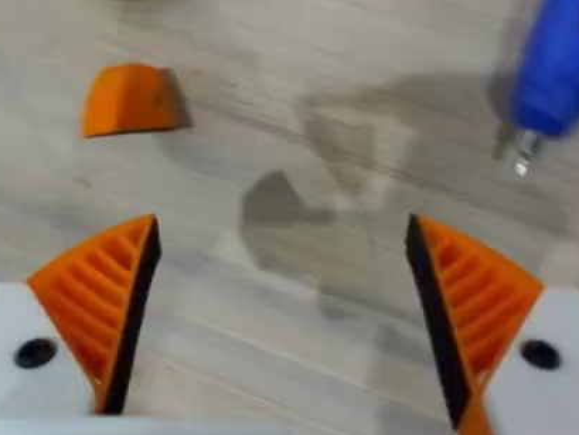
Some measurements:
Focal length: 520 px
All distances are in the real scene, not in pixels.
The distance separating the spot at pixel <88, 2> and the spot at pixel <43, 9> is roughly 33 mm.
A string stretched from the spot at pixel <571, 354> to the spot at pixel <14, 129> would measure 367 mm.
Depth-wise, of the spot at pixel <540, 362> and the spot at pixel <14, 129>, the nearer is the spot at pixel <540, 362>.
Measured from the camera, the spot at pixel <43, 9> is 352 mm away.
